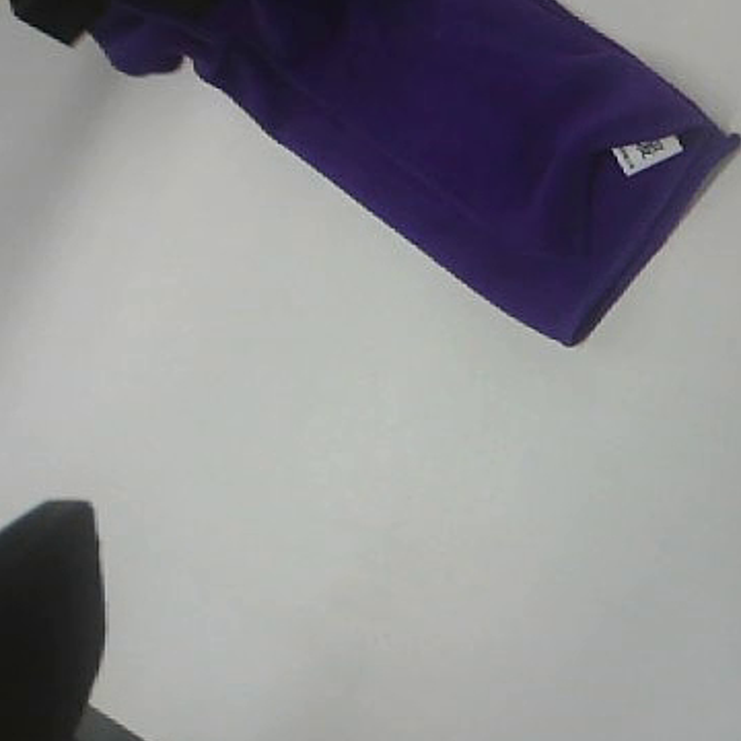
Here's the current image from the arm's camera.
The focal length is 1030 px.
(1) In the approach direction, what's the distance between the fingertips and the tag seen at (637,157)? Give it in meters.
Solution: 0.289 m
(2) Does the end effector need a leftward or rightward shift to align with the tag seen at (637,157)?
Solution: Right
